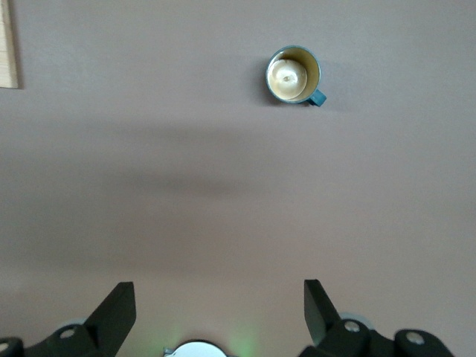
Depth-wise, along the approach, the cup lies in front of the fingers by 14.9 inches.
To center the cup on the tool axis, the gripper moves 4.4 inches right and 8.3 inches up.
